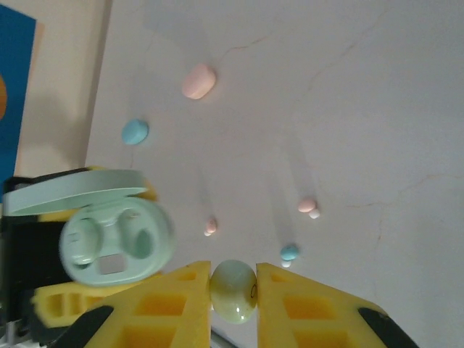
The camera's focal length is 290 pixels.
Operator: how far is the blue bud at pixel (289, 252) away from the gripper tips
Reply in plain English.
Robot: Right now, the blue bud at pixel (289, 252) is 26.2 centimetres from the gripper tips.
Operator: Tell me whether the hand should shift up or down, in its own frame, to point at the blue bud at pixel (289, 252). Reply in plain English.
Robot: In the gripper's frame, the vertical direction toward the blue bud at pixel (289, 252) is down.
